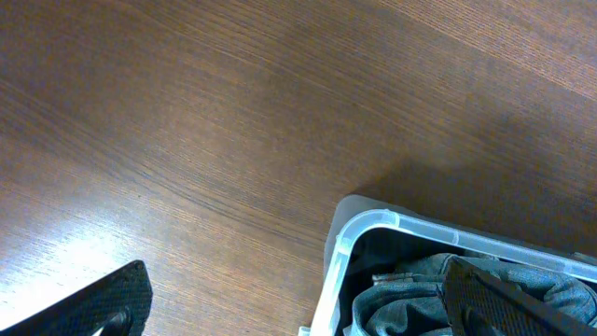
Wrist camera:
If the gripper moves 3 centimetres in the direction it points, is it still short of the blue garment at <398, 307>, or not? Yes
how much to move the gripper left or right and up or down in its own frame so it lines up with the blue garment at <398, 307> Right by 7.0 centimetres; down by 10.7 centimetres
